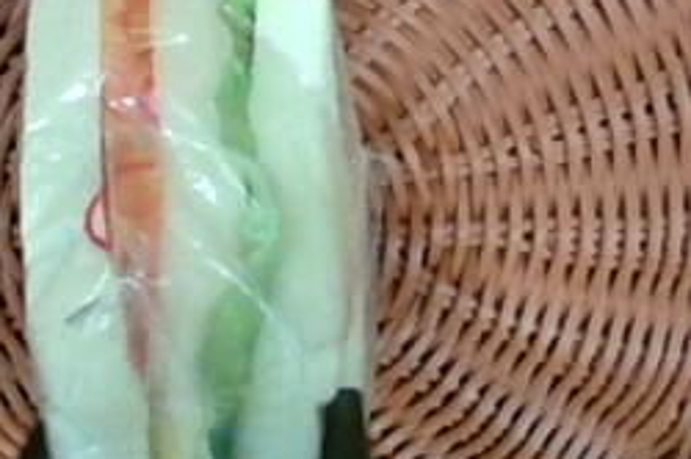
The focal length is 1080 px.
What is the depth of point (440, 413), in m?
0.235
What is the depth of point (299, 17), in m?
0.156
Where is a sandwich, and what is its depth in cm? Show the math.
Location: (194, 225)
Edges: (27, 290), (367, 282)
Size in the image = √((367 − 27)² + (290 − 282)²) = 340 px
Actual size ≈ 4.6 cm
Distance = focal length × actual size ÷ size in the image = 1080 × 4.6 ÷ 340 = 14.6 cm
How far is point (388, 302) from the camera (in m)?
0.234
